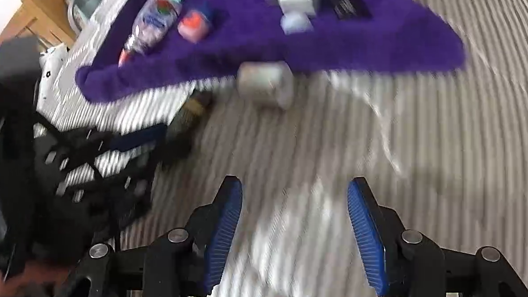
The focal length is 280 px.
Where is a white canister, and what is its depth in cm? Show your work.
Location: (266, 84)
Edge pixels: (237, 85), (293, 85)
Span in the image = 293 - 237 = 56 px
Real span ≈ 4.0 cm
Depth = focal length × real span / span in the image = 280 × 4.0 / 56 = 20.0 cm
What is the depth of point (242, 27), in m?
0.250
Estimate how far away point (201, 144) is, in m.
0.207
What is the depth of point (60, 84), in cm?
35.3
